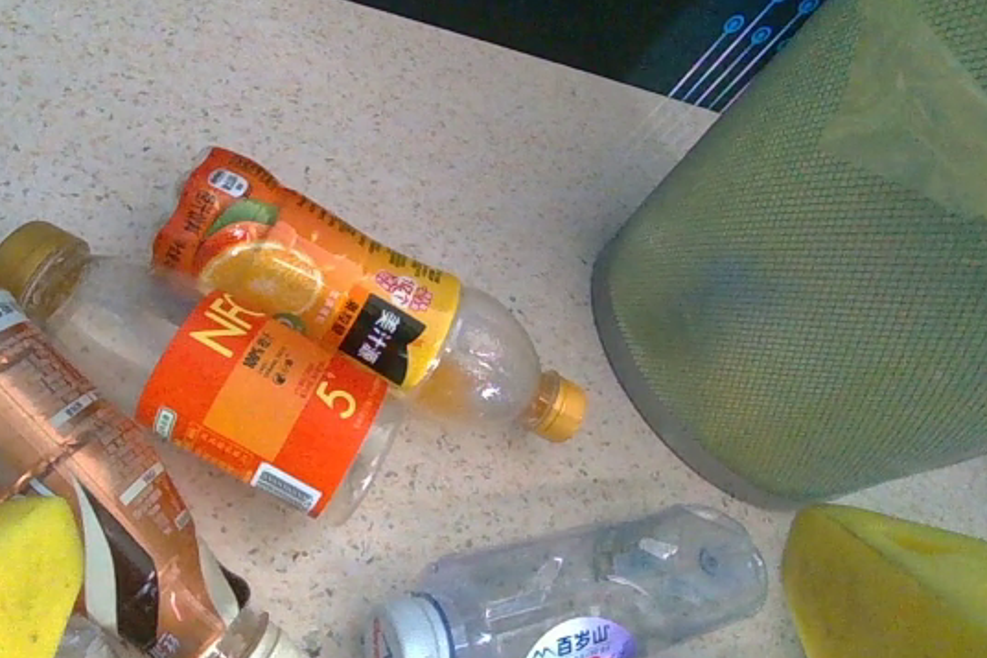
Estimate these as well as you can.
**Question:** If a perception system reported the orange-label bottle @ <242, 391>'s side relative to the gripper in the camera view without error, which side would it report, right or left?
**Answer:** left

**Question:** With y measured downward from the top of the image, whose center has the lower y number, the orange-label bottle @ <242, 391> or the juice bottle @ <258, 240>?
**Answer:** the juice bottle

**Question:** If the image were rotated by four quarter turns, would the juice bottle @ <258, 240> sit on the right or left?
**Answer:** left

